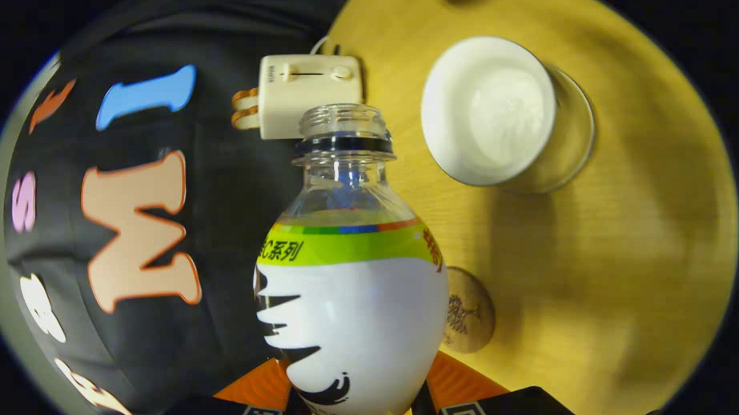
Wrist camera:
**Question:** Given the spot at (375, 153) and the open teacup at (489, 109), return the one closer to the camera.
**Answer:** The spot at (375, 153)

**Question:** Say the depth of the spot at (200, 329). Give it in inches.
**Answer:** 16.7 in

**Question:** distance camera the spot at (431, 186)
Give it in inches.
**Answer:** 9.4 in

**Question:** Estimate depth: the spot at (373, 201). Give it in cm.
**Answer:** 8.3 cm

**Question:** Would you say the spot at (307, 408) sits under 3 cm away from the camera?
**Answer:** No

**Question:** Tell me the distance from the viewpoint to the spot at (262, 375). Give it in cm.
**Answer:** 8.4 cm

